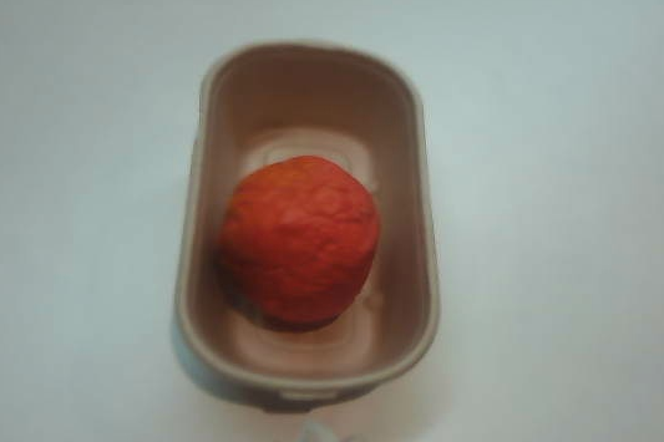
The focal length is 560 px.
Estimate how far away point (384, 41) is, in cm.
37.7
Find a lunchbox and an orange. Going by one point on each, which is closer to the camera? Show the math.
Lunchbox: at (278, 101), depth: about 31.8 cm
Orange: at (300, 227), depth: about 23.3 cm
Compare the depths: 23.3 < 31.8
Answer: orange
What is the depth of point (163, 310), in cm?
28.1
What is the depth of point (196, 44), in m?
0.355
